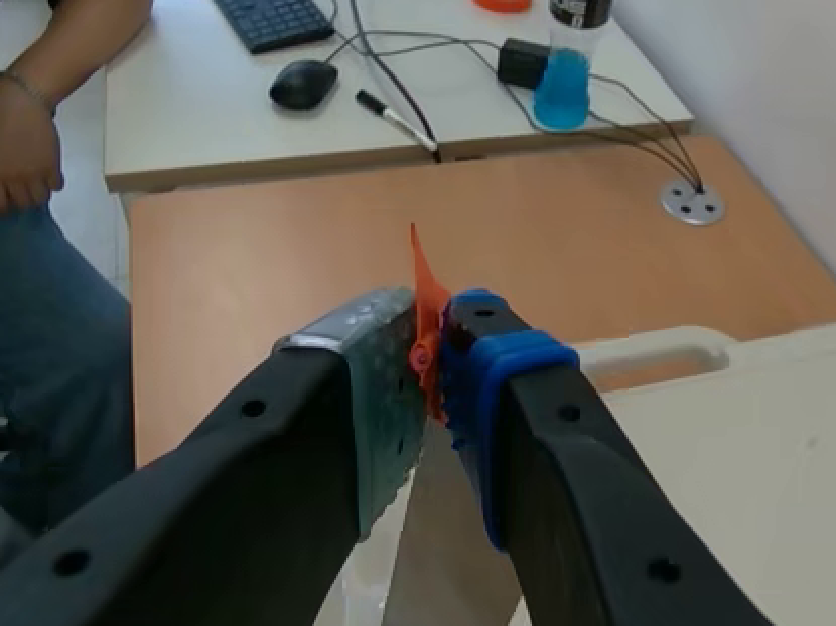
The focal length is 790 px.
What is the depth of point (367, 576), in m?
0.35
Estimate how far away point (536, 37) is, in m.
1.09
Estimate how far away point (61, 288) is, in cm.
92.3
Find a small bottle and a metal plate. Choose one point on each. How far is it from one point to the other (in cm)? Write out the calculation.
Small bottle: pixel (583, 3), depth ≈ 83.7 cm
Metal plate: pixel (693, 206), depth ≈ 89.5 cm
Gap in the image plane ≈ 24.7 cm
Depth gap = 89.5 − 83.7 = 5.8 cm
Straight-line distance = √(gap in the image plane² + depth gap²) = √(24.7² + 5.8²) = 25.4 cm
